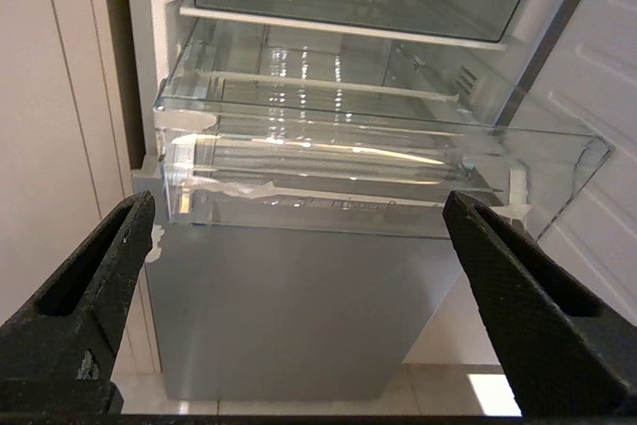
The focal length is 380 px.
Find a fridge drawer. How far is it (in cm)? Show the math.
Pixel: (322, 136)
Edges: (156, 119), (609, 145)
Span in the image = sqrt((609 - 156)^2 + (145 - 119)^2) = 454 px
True span ≈ 44.7 cm
Depth = focal length * true span / span in the image = 380 * 44.7 / 454 = 37.4 cm
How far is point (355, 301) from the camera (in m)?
0.77
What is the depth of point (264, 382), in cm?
99.0
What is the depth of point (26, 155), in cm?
63.5
